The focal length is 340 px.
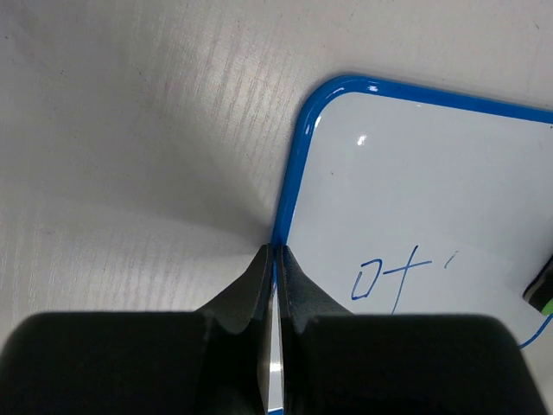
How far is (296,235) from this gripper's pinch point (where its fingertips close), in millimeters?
13

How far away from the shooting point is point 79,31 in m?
0.093

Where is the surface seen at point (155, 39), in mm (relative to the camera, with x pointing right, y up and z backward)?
(-37, 52, -100)

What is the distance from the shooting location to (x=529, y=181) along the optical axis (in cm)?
19.5

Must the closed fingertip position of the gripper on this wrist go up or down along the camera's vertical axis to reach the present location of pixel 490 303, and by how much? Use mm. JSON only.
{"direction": "down", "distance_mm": 51}

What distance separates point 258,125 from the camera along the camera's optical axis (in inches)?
4.86

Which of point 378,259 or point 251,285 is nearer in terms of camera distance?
point 251,285

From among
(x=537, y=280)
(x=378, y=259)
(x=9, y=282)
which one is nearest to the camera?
(x=9, y=282)

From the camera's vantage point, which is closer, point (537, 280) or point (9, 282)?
point (9, 282)

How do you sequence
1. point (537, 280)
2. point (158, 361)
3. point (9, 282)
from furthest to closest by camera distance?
point (537, 280) > point (9, 282) > point (158, 361)

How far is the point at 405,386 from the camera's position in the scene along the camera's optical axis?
0.095 feet

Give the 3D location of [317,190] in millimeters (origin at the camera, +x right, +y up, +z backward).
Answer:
(17, 10, -146)

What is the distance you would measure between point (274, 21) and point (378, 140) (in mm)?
64

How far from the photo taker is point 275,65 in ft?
0.378

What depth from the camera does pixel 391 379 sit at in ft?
0.096

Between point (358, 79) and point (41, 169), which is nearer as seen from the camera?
point (41, 169)

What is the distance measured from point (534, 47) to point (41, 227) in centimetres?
21.4

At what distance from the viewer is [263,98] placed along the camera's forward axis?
4.69 inches

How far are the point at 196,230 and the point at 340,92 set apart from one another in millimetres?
77

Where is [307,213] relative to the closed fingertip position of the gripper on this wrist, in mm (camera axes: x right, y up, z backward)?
(14, 17, -1)

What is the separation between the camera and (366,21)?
11.9 centimetres

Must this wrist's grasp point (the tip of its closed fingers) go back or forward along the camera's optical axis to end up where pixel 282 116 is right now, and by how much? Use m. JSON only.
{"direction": "back", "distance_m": 0.025}

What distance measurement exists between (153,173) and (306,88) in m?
0.062

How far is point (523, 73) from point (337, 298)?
0.141m

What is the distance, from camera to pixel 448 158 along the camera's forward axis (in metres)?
0.163

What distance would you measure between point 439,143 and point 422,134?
0.012m

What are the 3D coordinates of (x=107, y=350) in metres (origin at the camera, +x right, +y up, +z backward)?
(-0.016, -0.013, -0.031)
